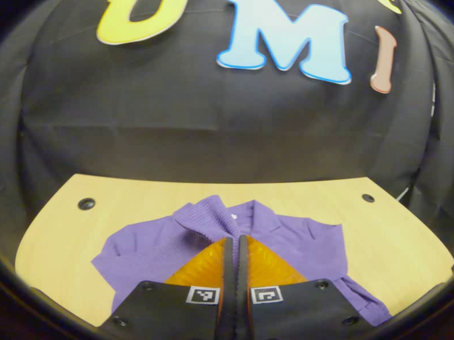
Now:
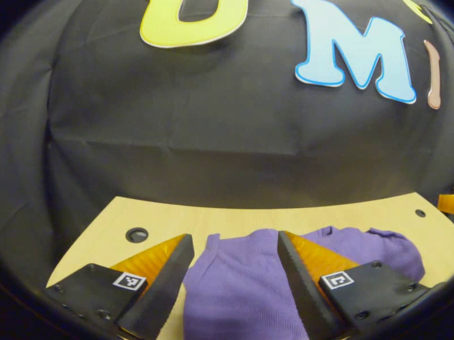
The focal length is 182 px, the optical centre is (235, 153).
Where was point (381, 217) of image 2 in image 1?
[321, 198]
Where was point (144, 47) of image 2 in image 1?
[99, 44]
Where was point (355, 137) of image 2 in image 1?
[279, 116]
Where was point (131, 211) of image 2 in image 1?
[84, 185]
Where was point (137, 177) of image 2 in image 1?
[92, 155]
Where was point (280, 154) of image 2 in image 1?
[204, 131]
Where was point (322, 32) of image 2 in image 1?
[249, 22]
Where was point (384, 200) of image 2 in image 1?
[325, 181]
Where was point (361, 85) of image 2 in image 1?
[282, 67]
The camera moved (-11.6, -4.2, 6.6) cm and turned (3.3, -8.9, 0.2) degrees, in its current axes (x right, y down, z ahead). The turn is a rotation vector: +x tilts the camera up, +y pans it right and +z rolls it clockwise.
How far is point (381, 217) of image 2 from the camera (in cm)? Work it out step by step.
In image 1: (321, 198)
Lens distortion: too large to triangulate
Depth by eye: about 40.6 cm
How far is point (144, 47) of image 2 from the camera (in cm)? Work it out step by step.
In image 1: (99, 44)
Lens distortion: too large to triangulate
Depth by eye: about 36.2 cm
